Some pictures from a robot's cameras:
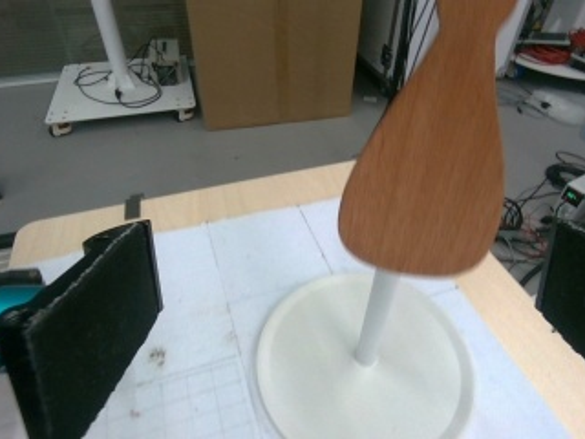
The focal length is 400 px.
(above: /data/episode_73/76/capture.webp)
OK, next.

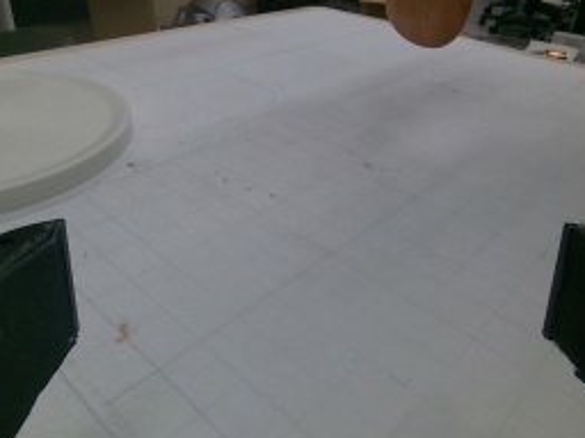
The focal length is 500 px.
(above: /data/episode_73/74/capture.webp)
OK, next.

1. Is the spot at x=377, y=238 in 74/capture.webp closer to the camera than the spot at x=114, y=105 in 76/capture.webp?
Yes
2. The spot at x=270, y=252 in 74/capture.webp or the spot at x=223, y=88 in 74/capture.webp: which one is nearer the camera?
The spot at x=270, y=252 in 74/capture.webp
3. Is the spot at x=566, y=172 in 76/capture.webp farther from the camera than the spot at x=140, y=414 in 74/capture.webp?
Yes
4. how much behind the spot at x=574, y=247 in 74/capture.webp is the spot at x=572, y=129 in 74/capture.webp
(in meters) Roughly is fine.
Roughly 0.3 m
